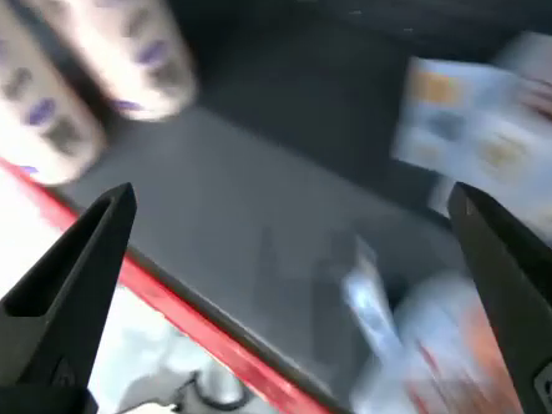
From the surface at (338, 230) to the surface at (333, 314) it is 6 centimetres.
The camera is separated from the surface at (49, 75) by 31 centimetres.
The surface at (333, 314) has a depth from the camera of 27 centimetres.
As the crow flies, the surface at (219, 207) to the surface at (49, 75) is 17 centimetres.
